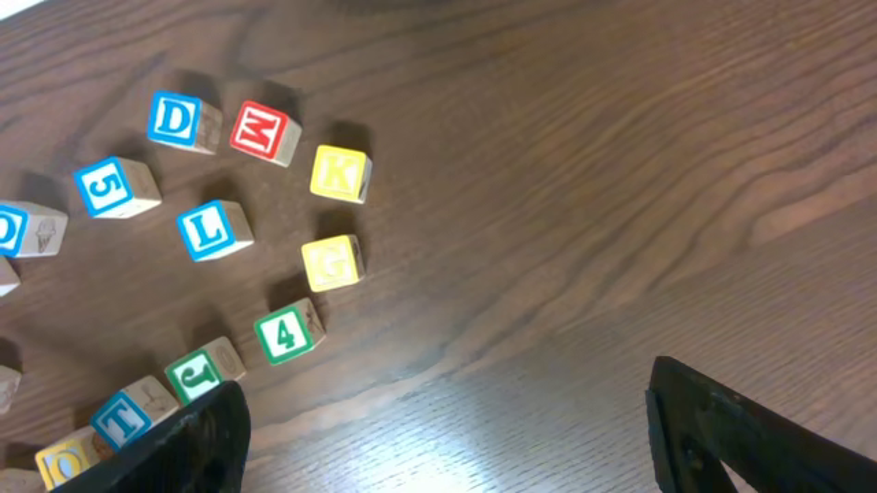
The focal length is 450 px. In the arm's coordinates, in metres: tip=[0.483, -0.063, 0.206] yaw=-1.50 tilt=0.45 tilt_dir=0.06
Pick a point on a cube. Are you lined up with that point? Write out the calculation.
Cube: at (32, 223)
Where the gripper would land: (434, 303)
Error right in the image ≈ -0.254 m
Error up in the image ≈ 0.052 m
Image right, in the arm's axes = (cos(yaw), sin(yaw)) = (cos(-1.50), sin(-1.50)) = (0.071, -0.997)
Image up, in the arm's axes = (-sin(yaw), cos(yaw)) = (0.997, 0.071)
Move = error right × image right + error up × image up = -0.254 × (0.071, -0.997) + 0.052 × (0.997, 0.071) = (0.034, 0.257) m
Target = tip + move = (0.483, -0.063) + (0.034, 0.257) = (0.517, 0.194) m
Length of the move = √(0.034² + 0.257²) = 0.259 m
Lined up (within 0.02 m)? 0.259 ≥ 0.02, so no
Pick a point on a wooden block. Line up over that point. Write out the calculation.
Wooden block: at (119, 192)
Where the gripper would land: (434, 303)
Error right in the image ≈ -0.195 m
Error up in the image ≈ 0.072 m
Image right, in the arm's axes = (cos(yaw), sin(yaw)) = (cos(-1.50), sin(-1.50)) = (0.071, -0.997)
Image up, in the arm's axes = (-sin(yaw), cos(yaw)) = (0.997, 0.071)
Move = error right × image right + error up × image up = -0.195 × (0.071, -0.997) + 0.072 × (0.997, 0.071) = (0.058, 0.200) m
Target = tip + move = (0.483, -0.063) + (0.058, 0.200) = (0.541, 0.137) m
Length of the move = √(0.058² + 0.200²) = 0.208 m
Lined up to begin with (within 0.02 m)? 0.208 ≥ 0.02, so no
